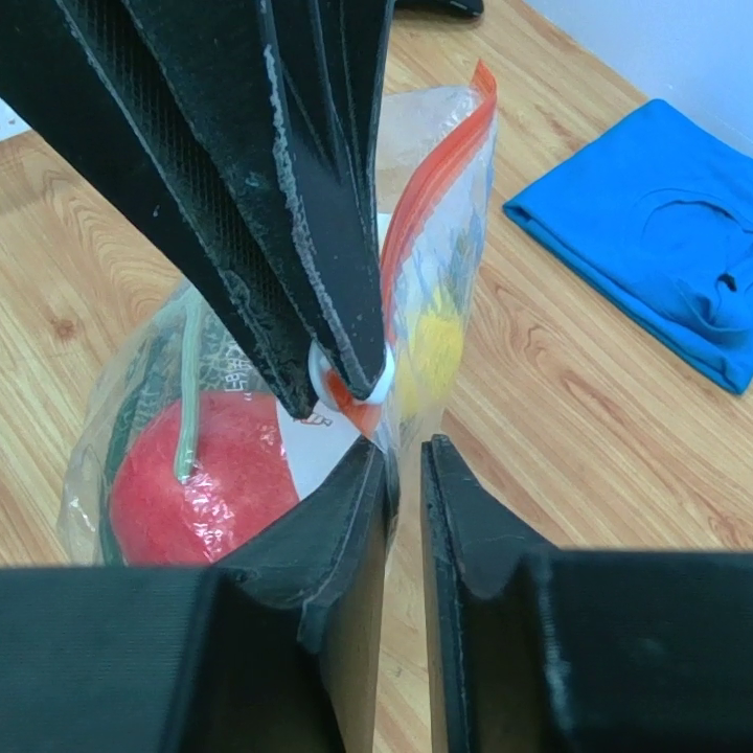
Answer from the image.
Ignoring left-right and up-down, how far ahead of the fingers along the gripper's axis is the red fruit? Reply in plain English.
Along the gripper's pointing direction, the red fruit lies ahead of the fingertips by 0.5 inches.
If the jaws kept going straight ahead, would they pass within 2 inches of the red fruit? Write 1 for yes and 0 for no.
0
